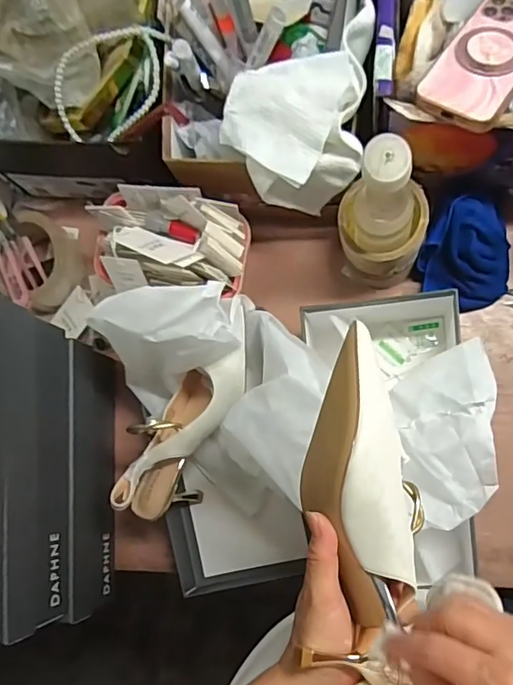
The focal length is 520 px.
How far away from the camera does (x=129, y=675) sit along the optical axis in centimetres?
121.5

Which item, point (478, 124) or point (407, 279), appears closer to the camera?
point (478, 124)

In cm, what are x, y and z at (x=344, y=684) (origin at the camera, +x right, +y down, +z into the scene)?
(5.6, 22.3, 28.8)

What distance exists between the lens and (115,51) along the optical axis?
0.636 meters

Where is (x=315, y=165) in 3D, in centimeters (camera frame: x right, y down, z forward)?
(6.1, -14.9, 53.7)

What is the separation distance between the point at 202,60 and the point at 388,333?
1.051 ft

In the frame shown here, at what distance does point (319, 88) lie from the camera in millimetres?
516

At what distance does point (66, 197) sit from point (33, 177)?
0.041 m

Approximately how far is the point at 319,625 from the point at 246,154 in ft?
1.412

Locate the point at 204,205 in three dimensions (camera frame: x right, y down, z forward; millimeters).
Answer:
(-44, -122, 591)

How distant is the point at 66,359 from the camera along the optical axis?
579mm

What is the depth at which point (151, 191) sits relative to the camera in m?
0.611

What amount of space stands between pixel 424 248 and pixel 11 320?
0.406 meters

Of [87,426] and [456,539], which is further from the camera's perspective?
[87,426]

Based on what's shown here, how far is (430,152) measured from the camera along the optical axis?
571mm

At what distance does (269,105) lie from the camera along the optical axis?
540 millimetres

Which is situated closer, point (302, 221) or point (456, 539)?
point (456, 539)

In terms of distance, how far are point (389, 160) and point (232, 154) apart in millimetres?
184

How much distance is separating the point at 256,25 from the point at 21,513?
0.491m

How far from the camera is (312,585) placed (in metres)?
0.300

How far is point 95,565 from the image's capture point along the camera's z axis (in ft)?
1.886
